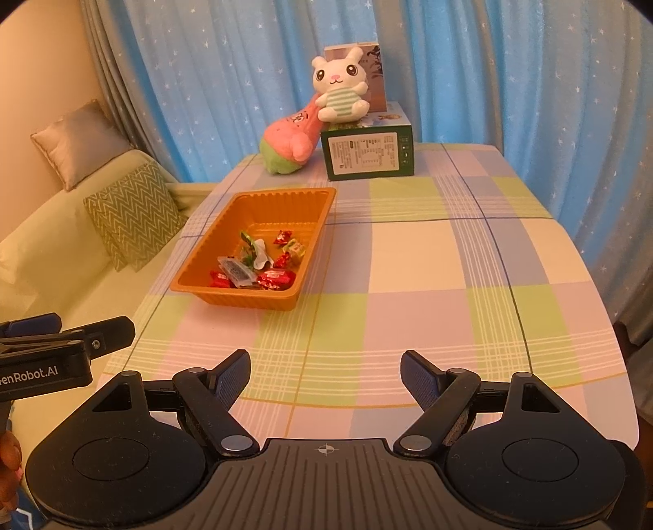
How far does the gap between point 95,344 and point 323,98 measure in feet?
2.20

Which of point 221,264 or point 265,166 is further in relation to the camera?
point 265,166

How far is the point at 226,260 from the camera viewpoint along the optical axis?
498 millimetres

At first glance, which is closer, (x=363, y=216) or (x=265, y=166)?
(x=363, y=216)

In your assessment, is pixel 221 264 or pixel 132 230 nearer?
pixel 221 264

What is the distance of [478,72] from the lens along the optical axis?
2.121 feet

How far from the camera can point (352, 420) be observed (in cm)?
32.0

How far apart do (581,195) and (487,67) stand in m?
0.56

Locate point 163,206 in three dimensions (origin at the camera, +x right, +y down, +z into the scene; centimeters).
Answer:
(-75.7, -35.7, 126.2)

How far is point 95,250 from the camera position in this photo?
3.678 feet

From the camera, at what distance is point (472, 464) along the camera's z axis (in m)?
0.05

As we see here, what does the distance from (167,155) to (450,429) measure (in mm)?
1716

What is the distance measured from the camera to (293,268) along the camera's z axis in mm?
513

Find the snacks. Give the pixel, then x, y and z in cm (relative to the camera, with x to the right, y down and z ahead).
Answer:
(261, 265), at (-10.4, -2.8, 49.2)

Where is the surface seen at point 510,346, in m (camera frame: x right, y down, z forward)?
(0.241, 0.083, 0.341)

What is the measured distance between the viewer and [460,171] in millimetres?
661

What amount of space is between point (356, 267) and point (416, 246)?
0.11m

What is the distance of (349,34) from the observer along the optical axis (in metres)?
0.73
